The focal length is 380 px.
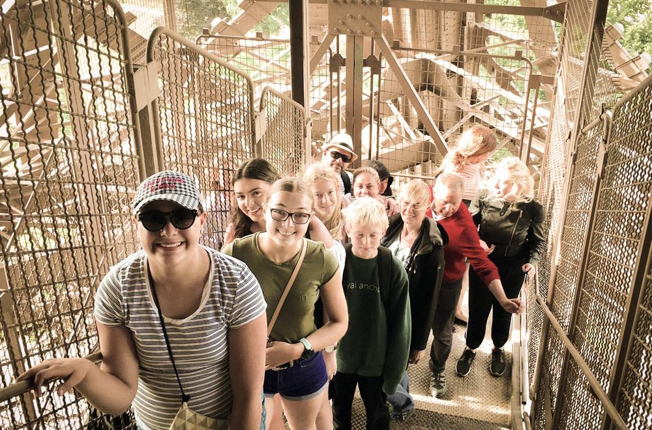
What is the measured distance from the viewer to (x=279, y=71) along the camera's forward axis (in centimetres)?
894

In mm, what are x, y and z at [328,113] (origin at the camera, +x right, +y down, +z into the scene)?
(43, -1941, 7164)

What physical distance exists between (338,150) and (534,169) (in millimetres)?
4230

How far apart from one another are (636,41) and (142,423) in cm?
2333

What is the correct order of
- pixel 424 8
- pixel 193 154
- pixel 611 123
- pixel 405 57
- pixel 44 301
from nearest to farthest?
pixel 44 301
pixel 611 123
pixel 193 154
pixel 424 8
pixel 405 57

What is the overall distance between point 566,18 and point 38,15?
203 inches

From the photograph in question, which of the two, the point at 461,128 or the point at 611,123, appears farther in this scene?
the point at 461,128

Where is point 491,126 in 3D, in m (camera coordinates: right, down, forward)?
(2.97, -1.58, 6.74)

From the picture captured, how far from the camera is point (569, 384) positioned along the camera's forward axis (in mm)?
2283

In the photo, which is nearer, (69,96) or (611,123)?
(69,96)

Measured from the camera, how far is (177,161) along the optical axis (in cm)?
221

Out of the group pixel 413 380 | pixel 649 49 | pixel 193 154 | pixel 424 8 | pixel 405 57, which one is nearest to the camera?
pixel 193 154

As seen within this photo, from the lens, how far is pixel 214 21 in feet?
29.4

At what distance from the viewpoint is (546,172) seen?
13.4ft

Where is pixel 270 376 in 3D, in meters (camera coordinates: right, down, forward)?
(-0.26, 0.77, 1.78)

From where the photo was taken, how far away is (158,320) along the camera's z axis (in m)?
1.25

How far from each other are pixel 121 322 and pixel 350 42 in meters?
3.91

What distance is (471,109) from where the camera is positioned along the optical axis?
5.77m

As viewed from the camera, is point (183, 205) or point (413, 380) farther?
point (413, 380)

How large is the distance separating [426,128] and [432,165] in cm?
118

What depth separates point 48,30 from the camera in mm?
1397

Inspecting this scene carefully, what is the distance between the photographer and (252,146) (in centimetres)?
282

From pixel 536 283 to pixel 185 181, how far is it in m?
3.45
